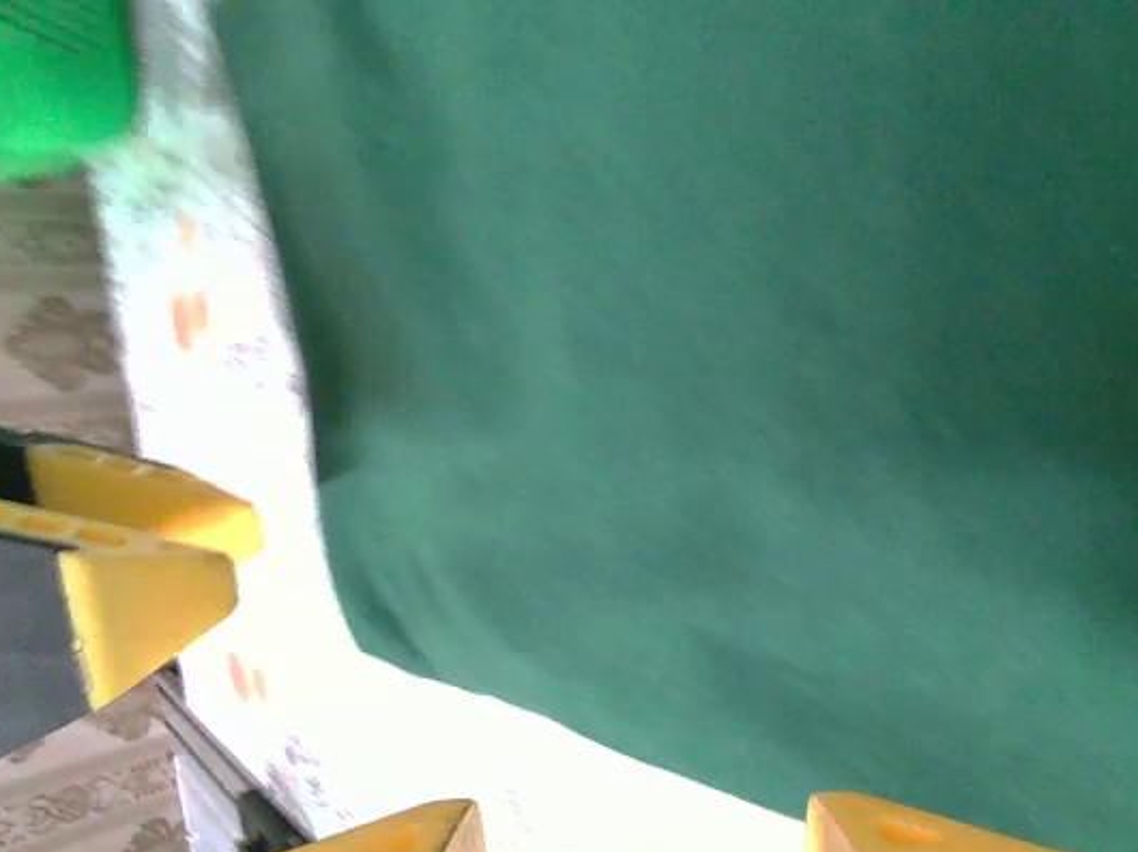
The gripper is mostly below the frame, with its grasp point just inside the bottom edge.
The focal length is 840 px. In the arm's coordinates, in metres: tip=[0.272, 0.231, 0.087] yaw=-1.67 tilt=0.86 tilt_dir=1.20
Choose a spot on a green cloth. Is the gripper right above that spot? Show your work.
Green cloth: pixel (797, 370)
Going straight down, the gripper lands at: (952, 662)
Error right in the picture: about -0.031 m
Error up in the picture: about 0.046 m
Picture right, in the arm's axes = (cos(yaw), sin(yaw)) = (cos(-1.67), sin(-1.67)) = (-0.099, -0.995)
Picture up, in the arm's axes = (-sin(yaw), cos(yaw)) = (0.995, -0.099)
Move = error right * picture right + error up * picture up = -0.031 * (-0.099, -0.995) + 0.046 * (0.995, -0.099) = (0.049, 0.026) m
Goal = tip + move = (0.272, 0.231) + (0.049, 0.026) = (0.321, 0.257) m
Distance to move = sqrt(0.049^2 + 0.026^2) = 0.055 m
Lined up (within 0.02 m)? 0.055 >= 0.02, so no
